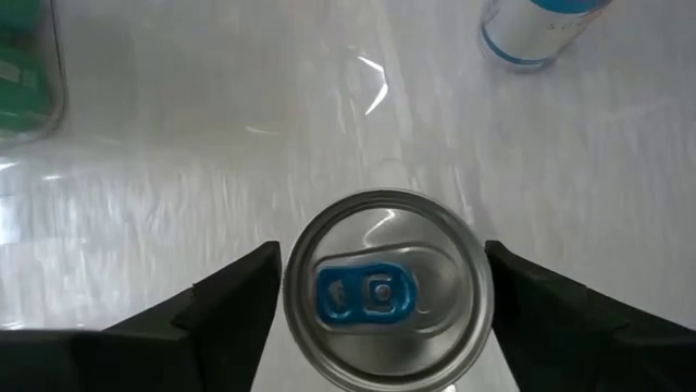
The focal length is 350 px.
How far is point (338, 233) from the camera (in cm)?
9.4
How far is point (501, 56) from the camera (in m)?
0.206
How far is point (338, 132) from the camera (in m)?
0.230
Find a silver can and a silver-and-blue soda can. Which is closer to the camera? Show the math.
Silver can: at (387, 283), depth ≈ 8.9 cm
Silver-and-blue soda can: at (530, 27), depth ≈ 17.0 cm
Depths: 8.9 < 17.0
Closer: silver can
